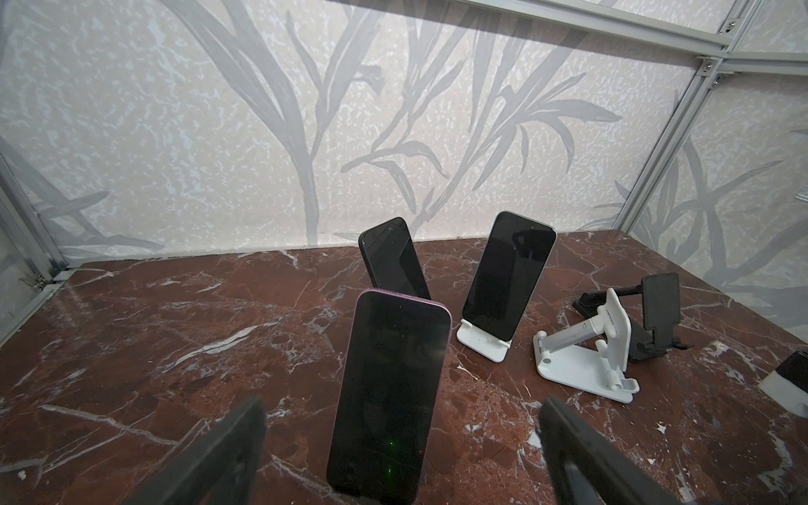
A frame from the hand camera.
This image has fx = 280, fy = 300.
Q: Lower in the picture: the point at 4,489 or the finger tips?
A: The point at 4,489.
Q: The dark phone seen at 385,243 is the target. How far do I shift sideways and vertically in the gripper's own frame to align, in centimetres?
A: Left 1.8 cm, down 4.0 cm.
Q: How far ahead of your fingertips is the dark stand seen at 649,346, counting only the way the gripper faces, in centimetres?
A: About 22.0 cm.
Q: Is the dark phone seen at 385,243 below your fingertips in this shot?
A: No.
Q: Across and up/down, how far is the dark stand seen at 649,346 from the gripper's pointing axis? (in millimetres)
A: Right 330 mm, down 188 mm.
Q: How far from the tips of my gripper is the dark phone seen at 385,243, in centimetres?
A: About 21.3 cm.
